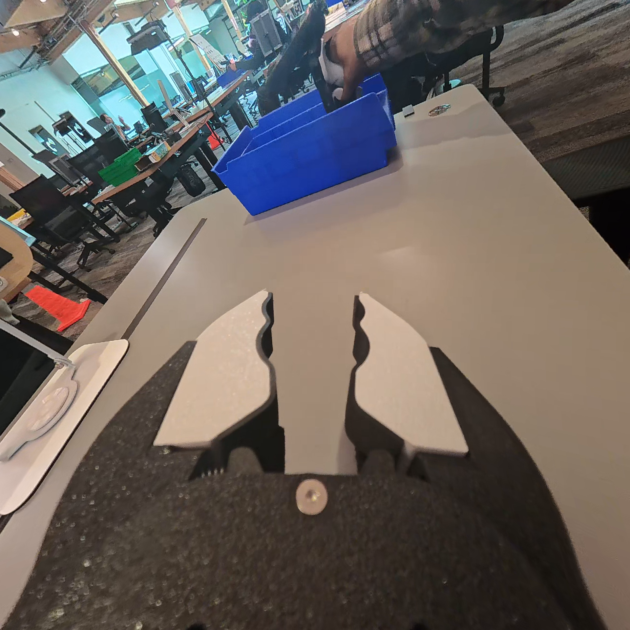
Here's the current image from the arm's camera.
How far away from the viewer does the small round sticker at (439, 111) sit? 0.466 m
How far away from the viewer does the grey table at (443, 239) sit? 0.276 m
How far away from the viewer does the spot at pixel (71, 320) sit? 2.622 m
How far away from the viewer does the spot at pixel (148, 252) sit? 0.651 m
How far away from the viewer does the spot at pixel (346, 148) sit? 0.399 m
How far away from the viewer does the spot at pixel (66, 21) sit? 4.835 m
